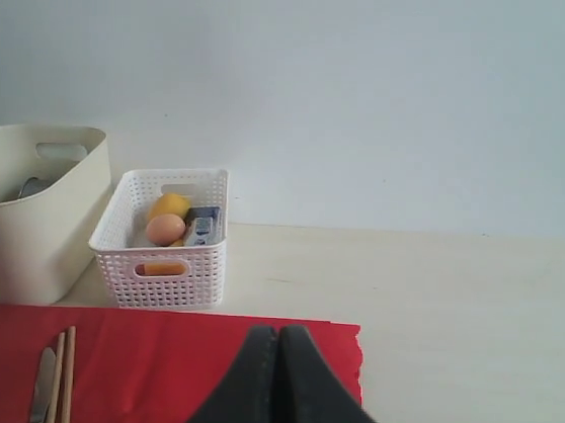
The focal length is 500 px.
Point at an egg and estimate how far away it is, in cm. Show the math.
Position in the image: (165, 228)
Edge pixels: (146, 229), (184, 229)
Apparent size = 184 - 146 = 38 px
Real size ~ 5.1 cm
Distance from the camera = focal length * real size / apparent size = 500 * 5.1 / 38 = 67.1 cm
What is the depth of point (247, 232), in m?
0.73
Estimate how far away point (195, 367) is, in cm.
48.9
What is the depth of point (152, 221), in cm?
65.3
